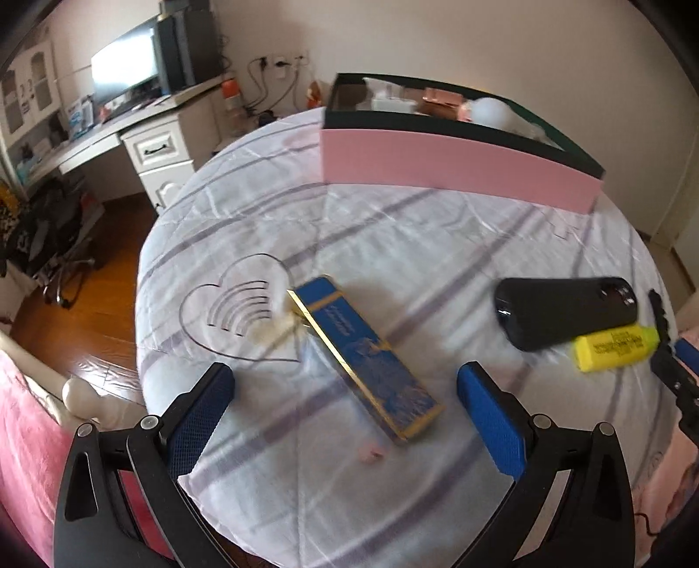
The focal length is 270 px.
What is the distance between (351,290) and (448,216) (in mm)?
94

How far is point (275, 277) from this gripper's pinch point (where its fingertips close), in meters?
0.05

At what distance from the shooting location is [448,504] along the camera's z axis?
0.07 metres

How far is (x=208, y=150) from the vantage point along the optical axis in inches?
34.64

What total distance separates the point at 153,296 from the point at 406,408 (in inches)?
5.74

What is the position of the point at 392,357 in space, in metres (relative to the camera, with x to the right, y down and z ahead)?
(0.018, 0.026, 0.098)

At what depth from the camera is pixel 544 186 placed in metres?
0.18

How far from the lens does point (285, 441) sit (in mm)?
89

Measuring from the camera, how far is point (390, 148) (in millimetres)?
173

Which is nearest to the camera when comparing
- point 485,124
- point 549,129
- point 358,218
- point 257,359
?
point 257,359

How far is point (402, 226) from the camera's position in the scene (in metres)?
0.16

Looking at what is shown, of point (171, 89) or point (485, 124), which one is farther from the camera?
point (171, 89)

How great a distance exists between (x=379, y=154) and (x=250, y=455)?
0.20 meters

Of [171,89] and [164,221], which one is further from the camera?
[171,89]

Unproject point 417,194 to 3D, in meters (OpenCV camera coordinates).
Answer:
(0.055, -0.069, 0.187)

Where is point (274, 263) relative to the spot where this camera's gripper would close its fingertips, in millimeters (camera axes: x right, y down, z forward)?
(-37, -48, 12)

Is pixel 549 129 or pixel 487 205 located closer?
pixel 487 205

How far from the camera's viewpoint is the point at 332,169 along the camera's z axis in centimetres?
18.8

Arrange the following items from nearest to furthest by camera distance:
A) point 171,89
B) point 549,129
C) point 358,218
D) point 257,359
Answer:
point 257,359, point 358,218, point 549,129, point 171,89

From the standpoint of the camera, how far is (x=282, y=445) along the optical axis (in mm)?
88

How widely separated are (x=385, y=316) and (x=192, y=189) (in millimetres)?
196

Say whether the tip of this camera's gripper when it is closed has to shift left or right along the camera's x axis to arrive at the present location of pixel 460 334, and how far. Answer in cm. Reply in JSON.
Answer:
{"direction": "right", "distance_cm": 5.5}

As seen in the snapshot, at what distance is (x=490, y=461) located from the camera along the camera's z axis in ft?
0.26

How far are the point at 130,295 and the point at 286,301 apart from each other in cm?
133.0

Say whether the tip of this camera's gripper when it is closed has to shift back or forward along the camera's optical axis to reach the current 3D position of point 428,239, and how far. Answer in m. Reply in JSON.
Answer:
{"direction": "forward", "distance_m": 0.025}

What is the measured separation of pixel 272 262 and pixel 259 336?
4.5cm

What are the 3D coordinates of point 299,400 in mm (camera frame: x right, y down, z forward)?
(-17, 44, 99)
